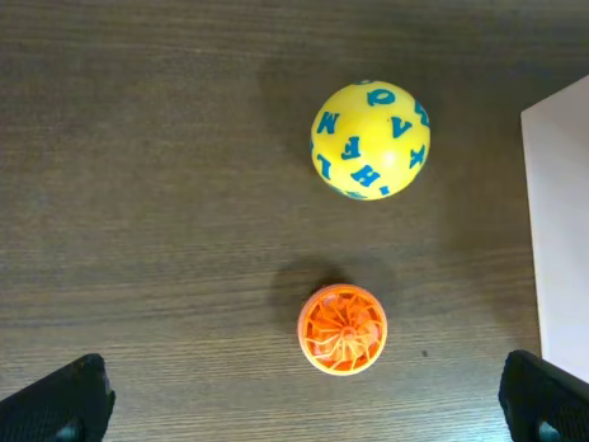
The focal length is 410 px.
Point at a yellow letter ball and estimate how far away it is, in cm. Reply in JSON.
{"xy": [372, 122], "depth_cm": 20.5}
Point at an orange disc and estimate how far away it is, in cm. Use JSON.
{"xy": [343, 321], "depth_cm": 23.3}
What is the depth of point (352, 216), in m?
0.266
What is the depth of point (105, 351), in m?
0.243
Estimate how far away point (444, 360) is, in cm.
26.7
